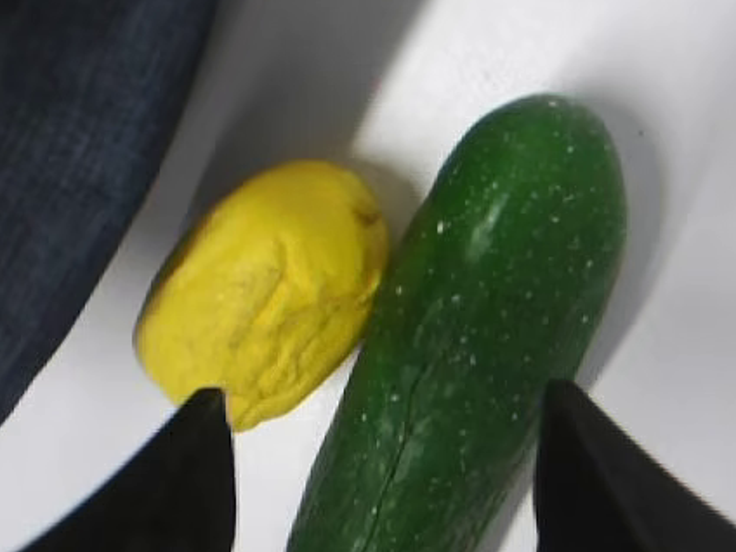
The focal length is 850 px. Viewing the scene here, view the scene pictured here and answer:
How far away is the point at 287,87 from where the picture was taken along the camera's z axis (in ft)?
0.725

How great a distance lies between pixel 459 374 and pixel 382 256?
0.116 ft

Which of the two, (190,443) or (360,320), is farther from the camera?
(360,320)

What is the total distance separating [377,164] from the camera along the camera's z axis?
217mm

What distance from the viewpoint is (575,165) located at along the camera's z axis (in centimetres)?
16.5

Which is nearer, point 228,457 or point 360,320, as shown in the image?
point 228,457

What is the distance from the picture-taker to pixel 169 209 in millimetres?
242

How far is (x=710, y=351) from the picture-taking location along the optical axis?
0.198 metres

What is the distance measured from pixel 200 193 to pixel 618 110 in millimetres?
114

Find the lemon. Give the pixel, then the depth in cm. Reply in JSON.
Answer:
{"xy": [269, 287], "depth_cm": 18.5}

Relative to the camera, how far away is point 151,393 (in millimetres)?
259

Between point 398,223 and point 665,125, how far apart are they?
0.224 feet

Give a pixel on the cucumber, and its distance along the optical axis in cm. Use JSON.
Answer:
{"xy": [469, 386], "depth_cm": 17.7}

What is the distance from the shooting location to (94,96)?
0.165m

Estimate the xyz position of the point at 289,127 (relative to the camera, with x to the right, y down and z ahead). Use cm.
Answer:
(-2.1, -3.9, 22.3)

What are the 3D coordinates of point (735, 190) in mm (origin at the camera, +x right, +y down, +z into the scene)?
(82, -19, 189)

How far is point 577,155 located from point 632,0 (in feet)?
0.155

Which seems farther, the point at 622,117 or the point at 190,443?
the point at 622,117

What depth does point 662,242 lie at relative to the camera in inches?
7.74
